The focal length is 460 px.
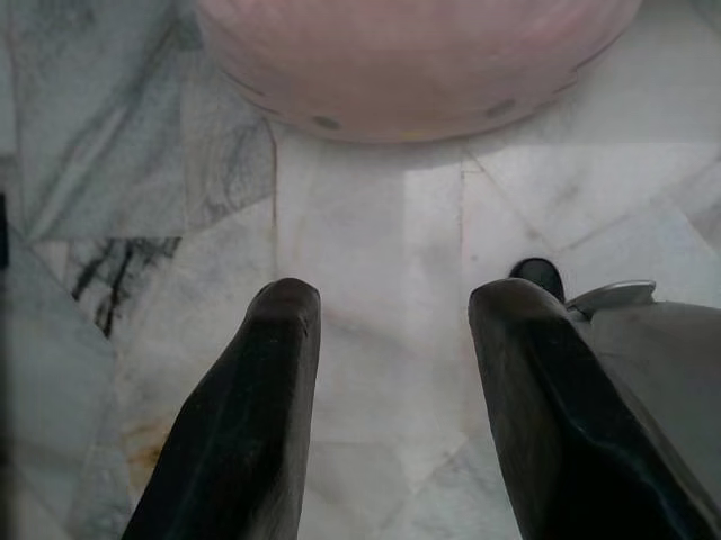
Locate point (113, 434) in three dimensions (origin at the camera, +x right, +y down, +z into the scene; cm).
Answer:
(-39.6, 26.7, 71.3)

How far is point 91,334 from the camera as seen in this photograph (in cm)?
70.5

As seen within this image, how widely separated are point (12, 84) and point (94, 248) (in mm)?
292

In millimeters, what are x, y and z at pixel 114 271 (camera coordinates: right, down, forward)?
(-382, 8, 692)

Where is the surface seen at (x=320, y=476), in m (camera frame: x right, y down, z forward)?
(-0.062, 0.302, 0.647)

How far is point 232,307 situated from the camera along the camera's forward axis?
0.660 metres

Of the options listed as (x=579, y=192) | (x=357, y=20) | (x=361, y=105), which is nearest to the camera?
(x=357, y=20)

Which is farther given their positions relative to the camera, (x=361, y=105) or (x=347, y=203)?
(x=347, y=203)

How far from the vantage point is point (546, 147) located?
1.937 ft

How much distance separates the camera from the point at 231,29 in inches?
14.42

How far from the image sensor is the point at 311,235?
0.639 metres

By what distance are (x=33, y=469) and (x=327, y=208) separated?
67.5 cm

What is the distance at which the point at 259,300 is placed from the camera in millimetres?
86

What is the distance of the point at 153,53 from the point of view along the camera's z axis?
66.9 cm

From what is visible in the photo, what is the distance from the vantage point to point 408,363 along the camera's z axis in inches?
24.48

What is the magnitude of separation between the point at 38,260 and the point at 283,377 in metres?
0.827

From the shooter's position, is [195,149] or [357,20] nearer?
[357,20]

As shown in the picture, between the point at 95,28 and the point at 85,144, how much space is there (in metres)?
0.174

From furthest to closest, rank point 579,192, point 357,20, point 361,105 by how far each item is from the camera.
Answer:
1. point 579,192
2. point 361,105
3. point 357,20

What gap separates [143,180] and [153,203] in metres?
0.038

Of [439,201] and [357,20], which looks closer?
[357,20]

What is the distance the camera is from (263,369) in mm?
64

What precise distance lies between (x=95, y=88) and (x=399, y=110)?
1.701ft
